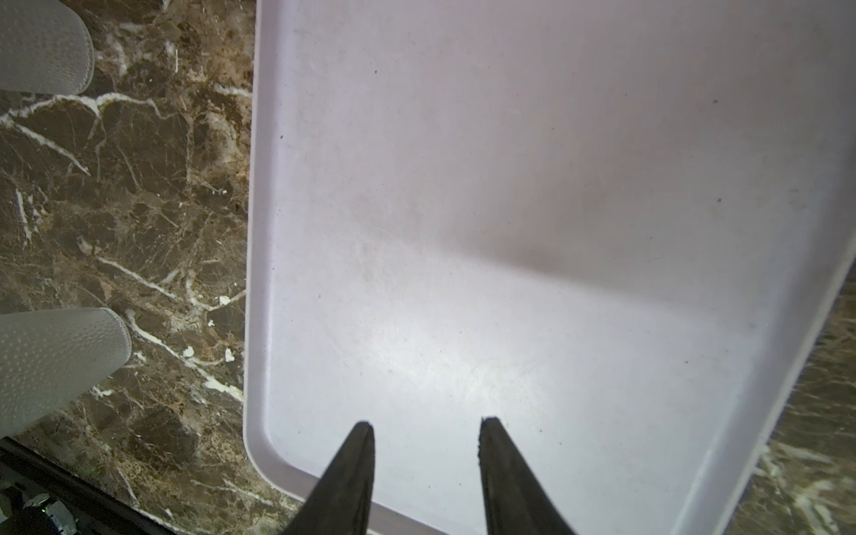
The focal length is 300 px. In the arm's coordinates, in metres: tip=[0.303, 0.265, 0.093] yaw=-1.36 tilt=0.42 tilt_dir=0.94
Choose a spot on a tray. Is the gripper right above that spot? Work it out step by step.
Tray: at (554, 188)
Where the gripper would land: (463, 338)
Gap right in the picture ≈ 0.043 m
Gap up in the picture ≈ 0.076 m
Picture right, in the arm's axes = (cos(yaw), sin(yaw)) = (cos(-1.36), sin(-1.36)) = (0.209, -0.978)
Picture up, in the arm's axes = (-sin(yaw), cos(yaw)) = (0.978, 0.209)
Move = gap right · picture right + gap up · picture up = 0.043 · (0.209, -0.978) + 0.076 · (0.978, 0.209) = (0.083, -0.026) m
Target = tip + move = (0.303, 0.265) + (0.083, -0.026) = (0.386, 0.239) m
Distance to move = √(0.083² + (-0.026)²) = 0.087 m
Lined up (within 0.02 m)? 0.087 ≥ 0.02, so no
